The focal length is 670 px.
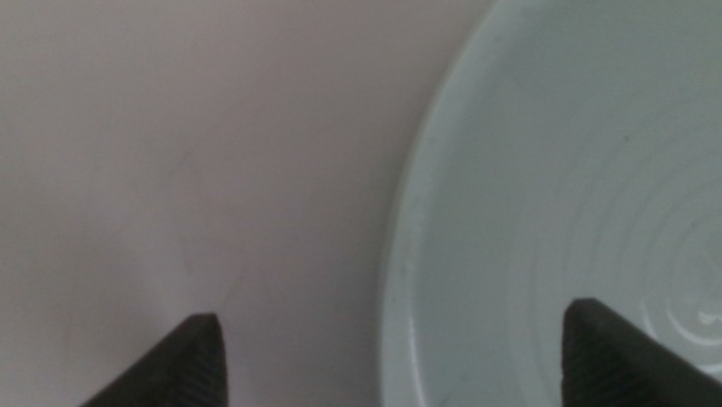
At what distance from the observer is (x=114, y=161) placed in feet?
0.394

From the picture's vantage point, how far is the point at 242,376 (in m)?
0.129

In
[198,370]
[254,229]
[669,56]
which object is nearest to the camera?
[198,370]

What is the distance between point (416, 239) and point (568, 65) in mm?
53

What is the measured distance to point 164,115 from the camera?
0.401 ft

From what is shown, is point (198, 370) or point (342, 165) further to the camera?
point (342, 165)

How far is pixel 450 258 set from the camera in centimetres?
14.3

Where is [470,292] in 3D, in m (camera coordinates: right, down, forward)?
(0.024, 0.019, 0.146)

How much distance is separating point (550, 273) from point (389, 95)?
5.6 cm

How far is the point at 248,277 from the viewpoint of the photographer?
0.129m

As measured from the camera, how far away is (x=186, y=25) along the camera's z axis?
0.122m

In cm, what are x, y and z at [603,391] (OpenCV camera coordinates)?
(3.6, 2.8, 10.1)

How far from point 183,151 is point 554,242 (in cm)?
8.4

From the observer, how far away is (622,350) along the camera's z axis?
9.6cm

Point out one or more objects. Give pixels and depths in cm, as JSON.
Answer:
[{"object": "mint green bowl", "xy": [643, 146], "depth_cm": 15.7}]

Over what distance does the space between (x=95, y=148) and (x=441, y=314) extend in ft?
0.250

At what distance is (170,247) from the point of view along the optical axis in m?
0.124

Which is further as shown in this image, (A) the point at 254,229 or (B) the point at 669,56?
(B) the point at 669,56
